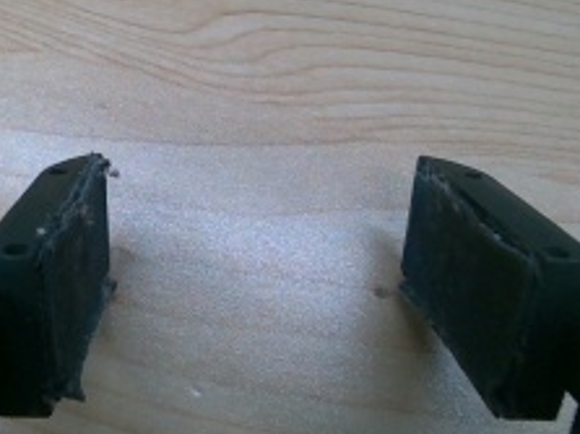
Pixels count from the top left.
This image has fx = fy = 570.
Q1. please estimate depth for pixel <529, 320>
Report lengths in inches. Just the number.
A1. 2.7

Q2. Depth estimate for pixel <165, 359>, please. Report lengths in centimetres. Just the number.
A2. 9.9

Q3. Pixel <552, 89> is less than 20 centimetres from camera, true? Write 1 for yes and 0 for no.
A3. 1

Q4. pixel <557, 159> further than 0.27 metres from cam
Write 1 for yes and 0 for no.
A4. 0

